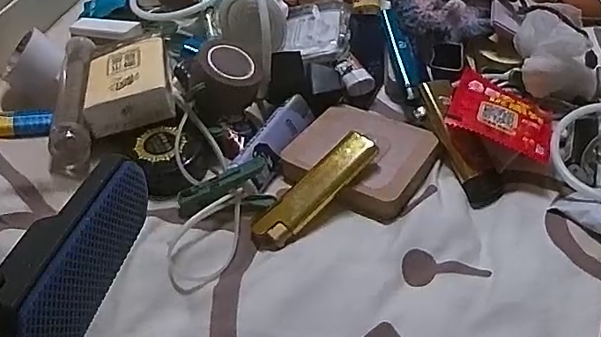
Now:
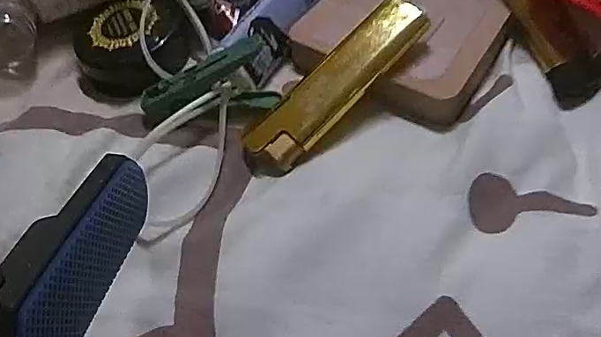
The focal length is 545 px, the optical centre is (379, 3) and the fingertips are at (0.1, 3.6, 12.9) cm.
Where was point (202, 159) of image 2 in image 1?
[223, 238]
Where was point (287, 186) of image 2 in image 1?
[282, 257]
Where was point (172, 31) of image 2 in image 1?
[197, 151]
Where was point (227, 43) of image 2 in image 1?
[239, 162]
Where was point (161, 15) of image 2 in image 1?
[189, 139]
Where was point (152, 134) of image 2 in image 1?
[188, 222]
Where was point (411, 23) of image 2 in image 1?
[366, 150]
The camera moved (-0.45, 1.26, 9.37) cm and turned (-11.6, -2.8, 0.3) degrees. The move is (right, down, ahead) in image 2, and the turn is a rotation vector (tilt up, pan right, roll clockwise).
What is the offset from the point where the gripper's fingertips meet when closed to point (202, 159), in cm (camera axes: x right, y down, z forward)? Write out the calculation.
Same point in image 1: (223, 238)
Lens distortion: too large to triangulate
Depth ≈ 17.2 cm
Right of the camera ≈ -6.0 cm
Down from the camera ≈ 5.3 cm
Offset = (right, down, depth) - fingertips = (-6.0, 5.3, 17.2) - (0.1, 3.6, 12.9) = (-6.1, 1.7, 4.3) cm
Between the fingers? no
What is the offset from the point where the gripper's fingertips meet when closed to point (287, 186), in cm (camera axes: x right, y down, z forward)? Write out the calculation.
Same point in image 1: (282, 257)
Lens distortion: too large to triangulate
Depth ≈ 16.7 cm
Right of the camera ≈ -3.0 cm
Down from the camera ≈ 5.9 cm
Offset = (right, down, depth) - fingertips = (-3.0, 5.9, 16.7) - (0.1, 3.6, 12.9) = (-3.1, 2.3, 3.8) cm
Between the fingers? no
